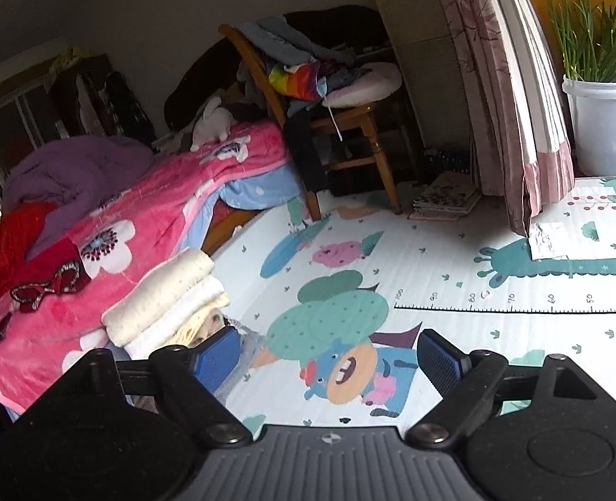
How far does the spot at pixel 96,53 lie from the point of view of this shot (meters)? 2.565 meters, roughly.
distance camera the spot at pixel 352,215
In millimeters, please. Approximately 1382 millimeters.
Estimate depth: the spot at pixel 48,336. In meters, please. It's roughly 0.642 meters from the lens.
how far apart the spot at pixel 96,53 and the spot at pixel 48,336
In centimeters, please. Estimated: 326.9 centimeters.
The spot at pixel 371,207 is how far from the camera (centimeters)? That's 138.0 centimeters.
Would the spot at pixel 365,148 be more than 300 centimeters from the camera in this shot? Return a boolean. false
